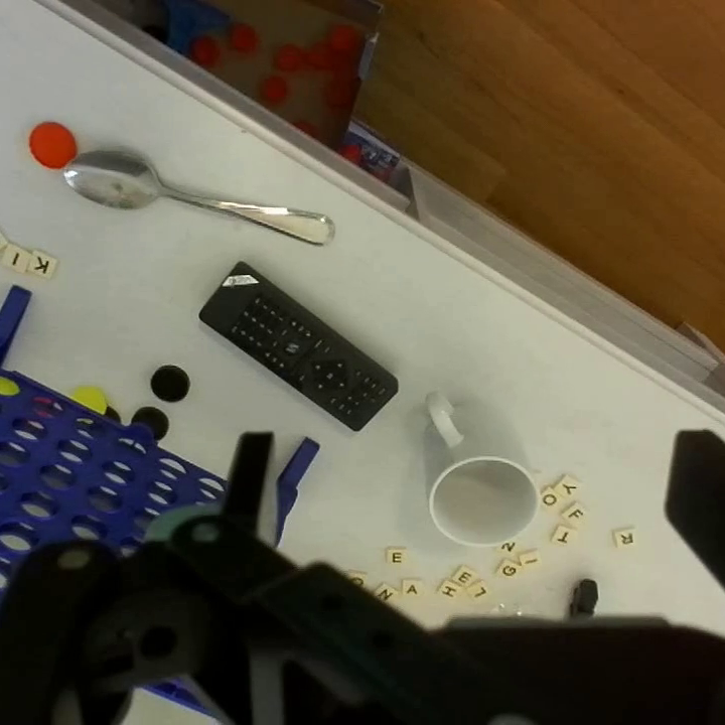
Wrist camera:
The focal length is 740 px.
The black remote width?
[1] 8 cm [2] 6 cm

[2] 6 cm

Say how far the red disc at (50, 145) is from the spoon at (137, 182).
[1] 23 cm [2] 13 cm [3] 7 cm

[3] 7 cm

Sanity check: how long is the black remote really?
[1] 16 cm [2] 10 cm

[1] 16 cm

